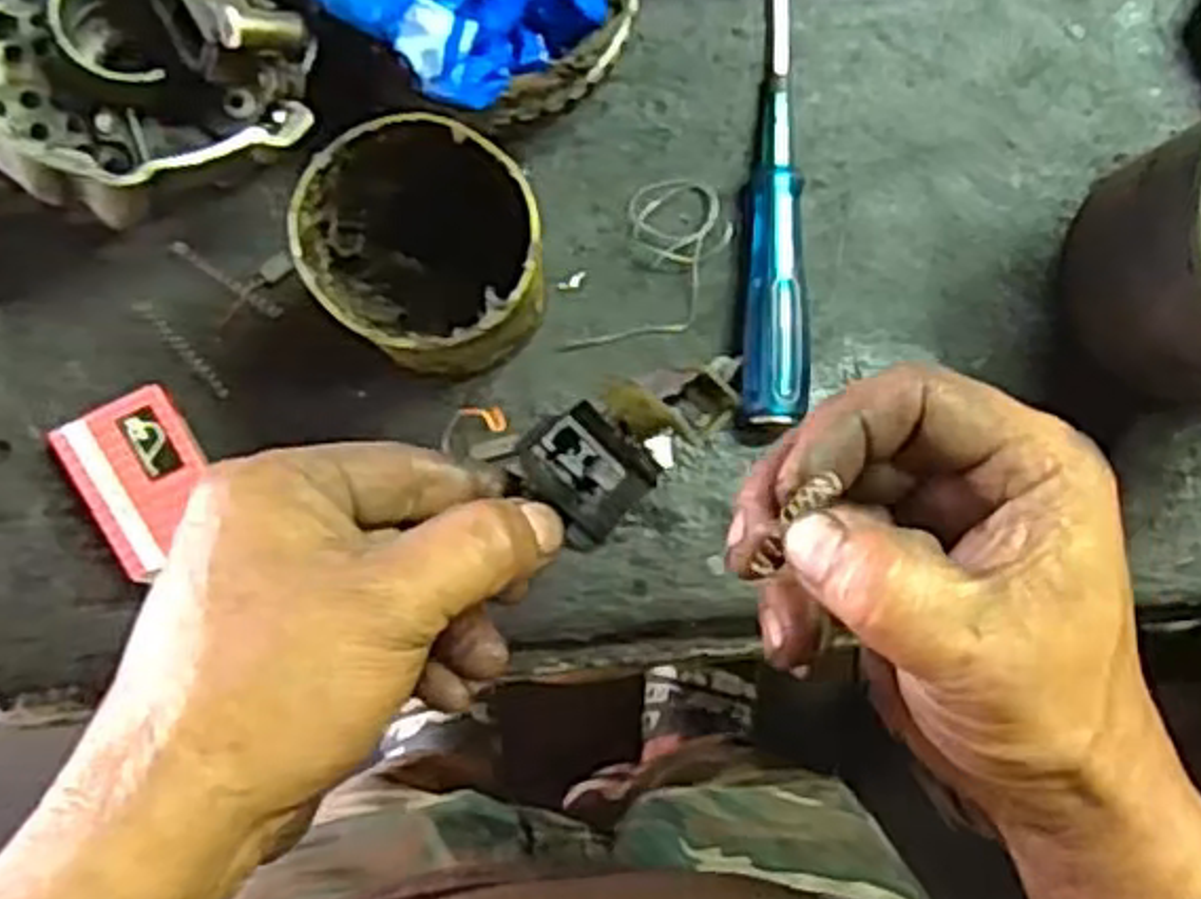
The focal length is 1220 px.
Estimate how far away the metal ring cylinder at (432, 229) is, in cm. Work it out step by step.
Opposite edges: (421, 111), (421, 377)
True span ≈ 9.6 cm
Span in the image = 377 − 111 = 266 px
Distance from the camera = focal length × true span / span in the image = 1220 × 9.6 / 266 = 44.0 cm
